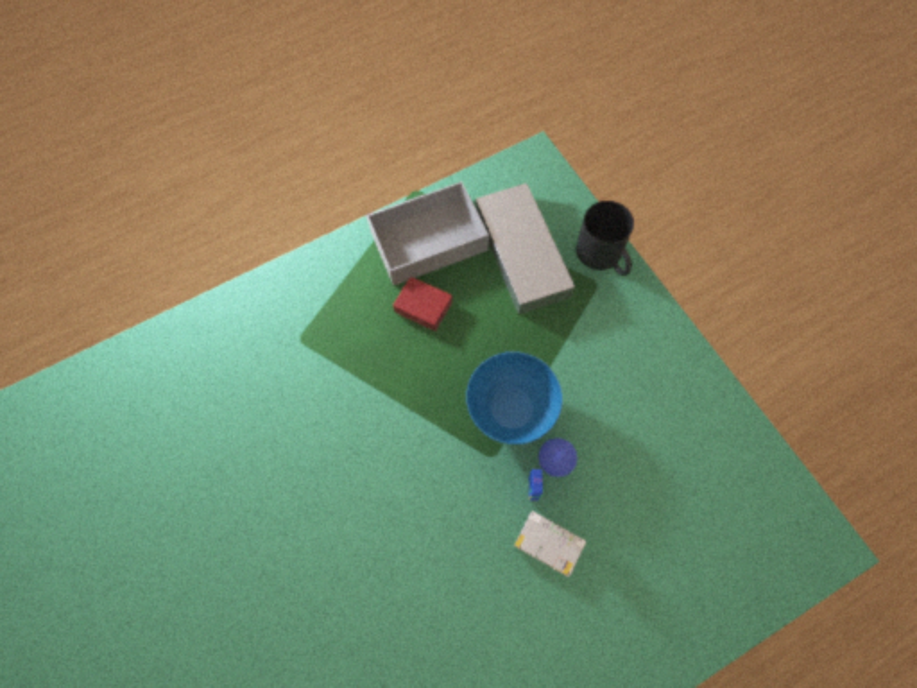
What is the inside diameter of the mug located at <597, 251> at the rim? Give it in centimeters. 7.9
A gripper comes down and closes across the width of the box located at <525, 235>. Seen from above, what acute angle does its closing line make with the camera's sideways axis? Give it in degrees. 15
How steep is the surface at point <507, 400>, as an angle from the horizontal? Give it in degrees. 1
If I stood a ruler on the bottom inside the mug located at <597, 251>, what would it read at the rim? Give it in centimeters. 8.5
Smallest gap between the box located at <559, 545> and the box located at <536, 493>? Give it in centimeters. 1.7
